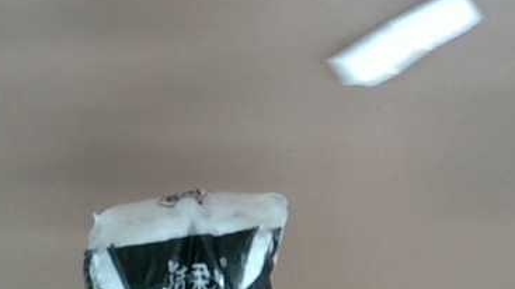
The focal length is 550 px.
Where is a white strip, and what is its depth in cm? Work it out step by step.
Location: (396, 45)
Edges: (393, 20), (417, 58)
Size in the image = √((417 − 393)² + (58 − 20)²) = 45 px
True size ≈ 2.5 cm
Depth = focal length × true size ÷ size in the image = 550 × 2.5 ÷ 45 = 30.6 cm
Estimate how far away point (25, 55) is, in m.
0.314
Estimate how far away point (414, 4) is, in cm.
29.3
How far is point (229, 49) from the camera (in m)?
0.306
